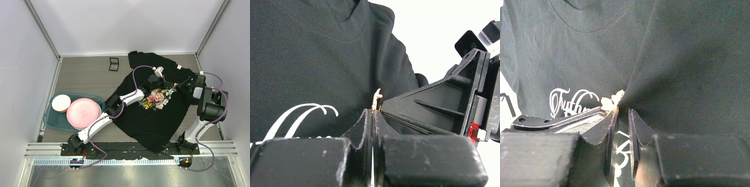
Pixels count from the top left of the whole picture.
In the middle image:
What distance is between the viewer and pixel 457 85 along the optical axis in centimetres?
15.3

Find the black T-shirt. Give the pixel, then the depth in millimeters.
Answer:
(308, 58), 122 millimeters

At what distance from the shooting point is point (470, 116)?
0.13 m

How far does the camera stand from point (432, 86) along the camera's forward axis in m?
0.15

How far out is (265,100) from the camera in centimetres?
8.9

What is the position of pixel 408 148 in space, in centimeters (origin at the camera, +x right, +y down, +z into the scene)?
(0.7, 1.2, 3.3)

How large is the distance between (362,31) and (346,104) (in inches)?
4.43

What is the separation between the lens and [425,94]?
15.3cm

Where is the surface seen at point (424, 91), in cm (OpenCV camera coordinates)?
(4.9, -0.3, 15.4)

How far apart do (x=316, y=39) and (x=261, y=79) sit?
62 mm

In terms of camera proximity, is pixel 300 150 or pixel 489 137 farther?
pixel 489 137

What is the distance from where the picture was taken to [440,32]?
0.33m

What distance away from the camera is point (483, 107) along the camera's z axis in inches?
5.43

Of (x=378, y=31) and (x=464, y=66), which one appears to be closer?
(x=464, y=66)

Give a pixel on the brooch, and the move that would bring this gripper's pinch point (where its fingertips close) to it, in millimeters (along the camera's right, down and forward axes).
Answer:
(376, 98), offset (4, -14, 27)

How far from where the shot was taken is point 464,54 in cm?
21.8

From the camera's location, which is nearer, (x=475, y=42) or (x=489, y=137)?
(x=489, y=137)

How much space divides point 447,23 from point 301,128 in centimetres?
34.3

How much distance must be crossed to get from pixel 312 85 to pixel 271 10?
0.196 feet
